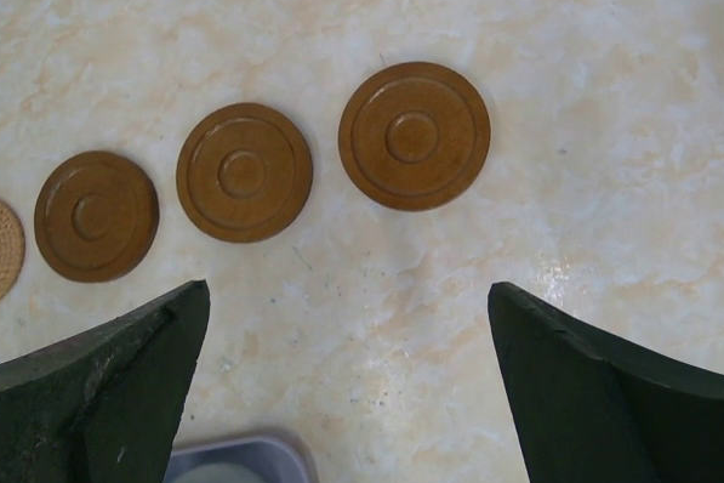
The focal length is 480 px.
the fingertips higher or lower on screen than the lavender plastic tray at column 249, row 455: higher
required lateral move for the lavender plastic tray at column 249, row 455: left
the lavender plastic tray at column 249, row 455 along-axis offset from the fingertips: 1.0 cm
